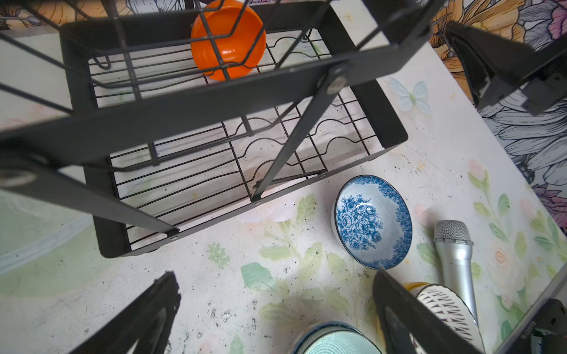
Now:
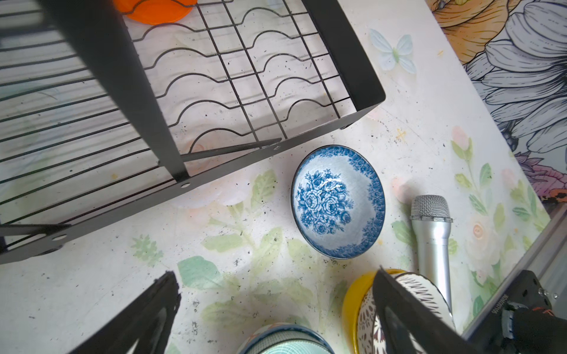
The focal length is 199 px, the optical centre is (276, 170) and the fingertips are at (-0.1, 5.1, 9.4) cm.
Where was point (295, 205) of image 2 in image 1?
[336, 223]
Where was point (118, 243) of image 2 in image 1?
[197, 248]
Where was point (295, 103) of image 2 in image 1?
[331, 140]
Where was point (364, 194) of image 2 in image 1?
[392, 217]
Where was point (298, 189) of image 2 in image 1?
[336, 210]
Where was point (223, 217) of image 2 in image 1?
[275, 231]
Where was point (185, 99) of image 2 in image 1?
[249, 137]
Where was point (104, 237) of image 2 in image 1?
[188, 242]
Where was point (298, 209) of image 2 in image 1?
[337, 227]
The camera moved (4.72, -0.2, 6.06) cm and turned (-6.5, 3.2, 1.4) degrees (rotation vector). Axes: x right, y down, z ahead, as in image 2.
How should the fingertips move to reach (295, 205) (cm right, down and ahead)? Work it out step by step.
Same point in image 1: (336, 223)
Lens distortion: small
With the camera's turn undone = (336, 223) rotated by (6.5, -3.2, -1.4) degrees = (324, 198)
Parallax in x = 324 - 295 = 29 px
Pixels from centre = 324 - 276 = 48 px
Depth = (focal length × move right - pixels from centre × move ahead) / parallax = (199 × 4.72 - 48 × 6.06) / 29 = (939.28 - 290.88) / 29 = 648.4 / 29 = 22.4 cm
Right of the camera ≈ 2.1 cm
Down from the camera ≈ 3.7 cm
From the fingertips = (right, down, depth) - fingertips = (2.1, 3.7, 22.4) - (-0.1, 5.1, 9.4) = (2.2, -1.4, 13.0) cm
Would the fingertips close on that exact spot? no
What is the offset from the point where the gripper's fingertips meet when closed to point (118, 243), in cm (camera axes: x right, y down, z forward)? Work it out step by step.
Same point in image 1: (197, 248)
Lens distortion: small
With the camera's turn undone = (197, 248) rotated by (6.5, -3.2, -1.4) degrees = (189, 226)
Parallax in x = 189 - 118 = 71 px
Pixels from centre = 189 - 276 = -87 px
Depth = (focal length × move right - pixels from centre × move ahead) / parallax = (199 × 4.72 - (-87) × 6.06) / 71 = (939.28 - (-527.22)) / 71 = 1466.5 / 71 = 20.7 cm
Right of the camera ≈ -16.4 cm
Down from the camera ≈ 7.2 cm
From the fingertips = (right, down, depth) - fingertips = (-16.4, 7.2, 20.7) - (-0.1, 5.1, 9.4) = (-16.3, 2.1, 11.3) cm
Would the fingertips close on that exact spot? no
